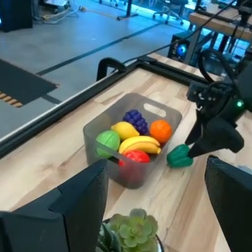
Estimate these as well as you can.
[request] I'd like the distance from the camera to point <108, 85>. (Unit: meters)
[reply] 0.703m
[request] Compute the depth of the dark green toy pepper seen at <180, 157> in camera coordinates. (Unit: meters)
[reply] 0.464m
[request] how far away is point <1, 16> from the camera in this shot
(Unit: meters)
[reply] 3.071m
[request] Give the depth of point <165, 11> relative to the camera. (Unit: meters)
[reply] 5.013m
[request] Say which is nearer to the lens: the tupperware seen at <133, 175> or point <48, 148>.
[reply] The tupperware seen at <133, 175>
